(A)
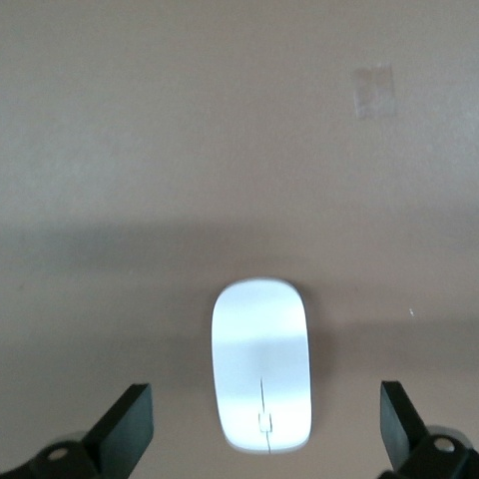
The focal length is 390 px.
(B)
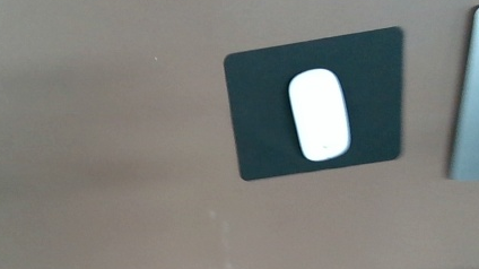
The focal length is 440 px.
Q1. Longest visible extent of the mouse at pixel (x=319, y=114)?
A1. 113 mm.

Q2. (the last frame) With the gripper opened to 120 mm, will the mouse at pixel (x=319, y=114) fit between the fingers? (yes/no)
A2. Yes.

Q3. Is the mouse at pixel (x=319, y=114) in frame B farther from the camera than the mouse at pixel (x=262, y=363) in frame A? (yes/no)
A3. Yes.

